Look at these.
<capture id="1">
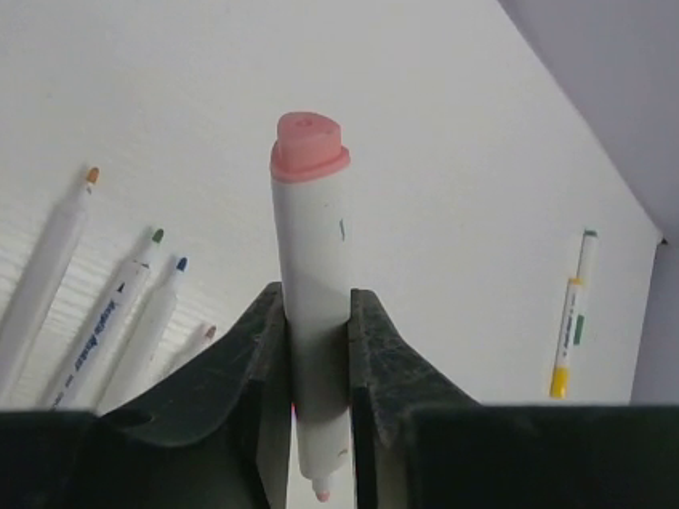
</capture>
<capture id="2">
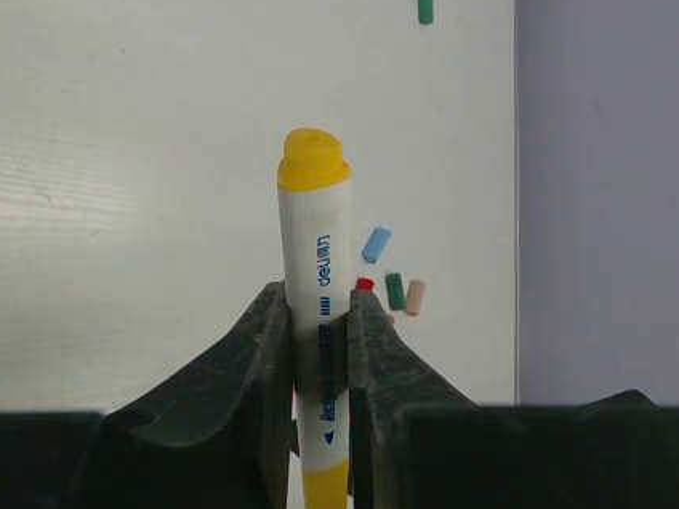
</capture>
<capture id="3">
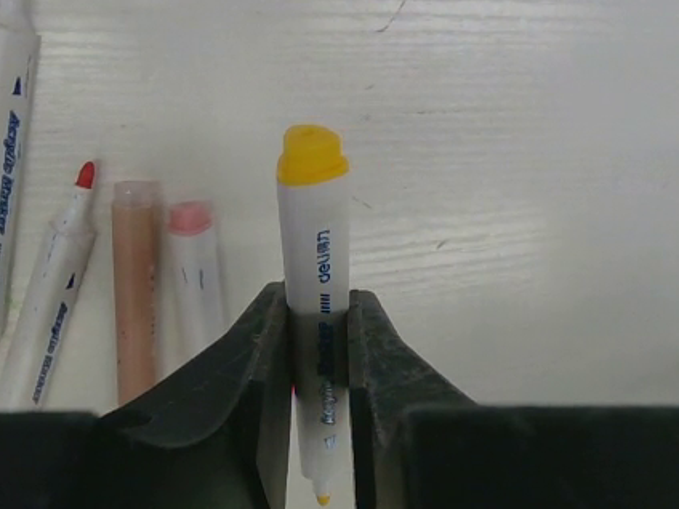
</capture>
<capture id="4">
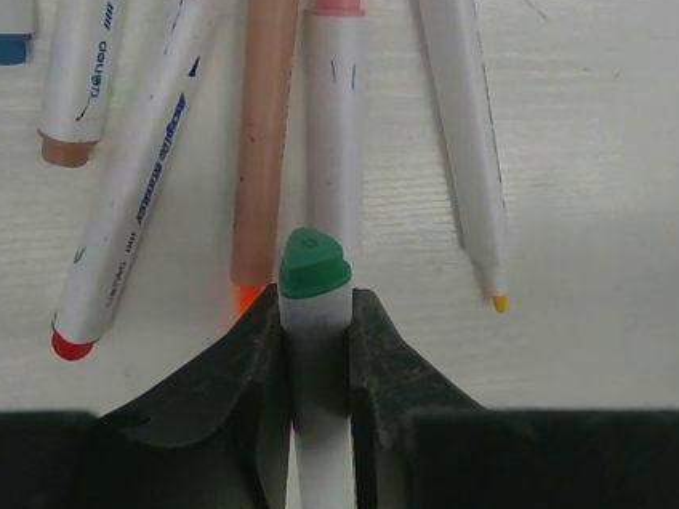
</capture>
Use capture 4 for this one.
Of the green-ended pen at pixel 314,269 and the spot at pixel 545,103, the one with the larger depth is the spot at pixel 545,103.
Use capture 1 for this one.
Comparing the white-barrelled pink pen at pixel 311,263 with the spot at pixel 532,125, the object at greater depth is the spot at pixel 532,125.
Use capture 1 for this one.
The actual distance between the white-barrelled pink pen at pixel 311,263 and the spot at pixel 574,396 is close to 619 mm.
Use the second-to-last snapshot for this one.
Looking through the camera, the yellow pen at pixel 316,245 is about 118 mm away.
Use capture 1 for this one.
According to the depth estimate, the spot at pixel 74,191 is 267 mm from the camera.
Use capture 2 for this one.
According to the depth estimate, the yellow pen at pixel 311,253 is 119 mm from the camera.
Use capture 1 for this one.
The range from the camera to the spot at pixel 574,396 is 662 mm.
